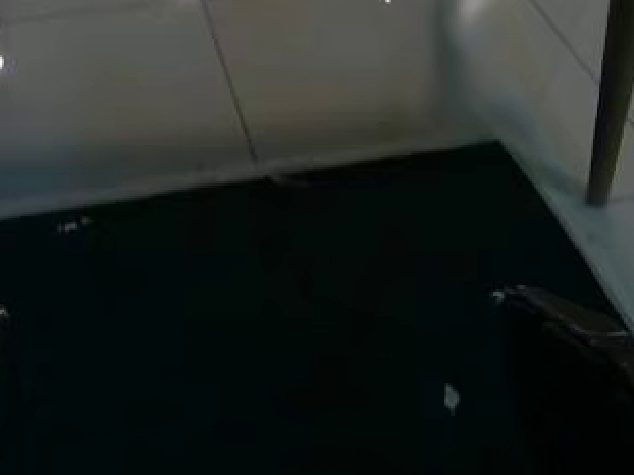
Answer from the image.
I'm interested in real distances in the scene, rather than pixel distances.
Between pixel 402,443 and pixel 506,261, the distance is 29.0 cm.
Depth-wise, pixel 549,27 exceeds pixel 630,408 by 132.7 cm.
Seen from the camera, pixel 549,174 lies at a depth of 119.1 cm.
